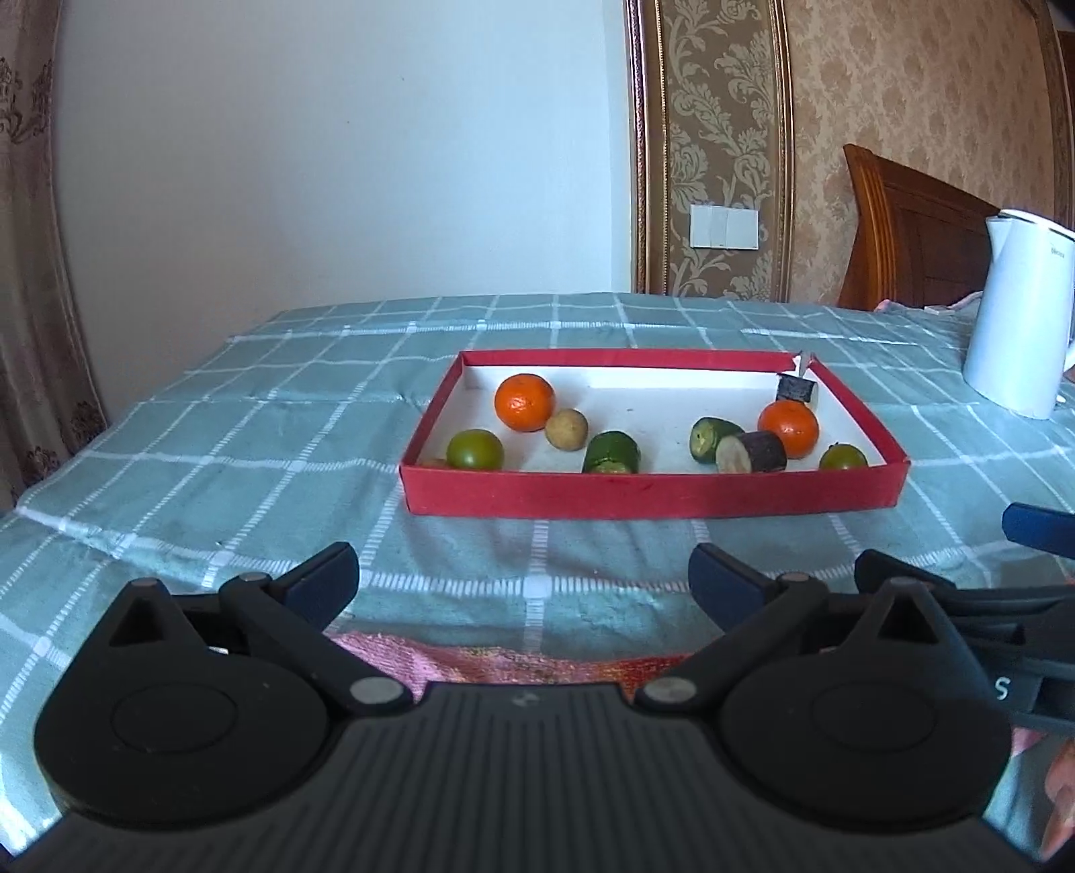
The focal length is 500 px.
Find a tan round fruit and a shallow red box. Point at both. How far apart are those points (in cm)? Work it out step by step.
Tan round fruit: at (566, 430), depth ≈ 32.5 cm
Shallow red box: at (652, 494), depth ≈ 26.0 cm
Gap across the image ≈ 5.3 cm
Depth gap = 32.5 − 26.0 = 6.5 cm
Distance = √(gap across the image² + depth gap²) = √(5.3² + 6.5²) = 8.4 cm
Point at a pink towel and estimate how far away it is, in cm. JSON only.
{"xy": [484, 655], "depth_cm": 18.7}
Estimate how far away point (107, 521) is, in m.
0.265
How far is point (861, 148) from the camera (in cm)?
92.9
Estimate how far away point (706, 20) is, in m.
0.727
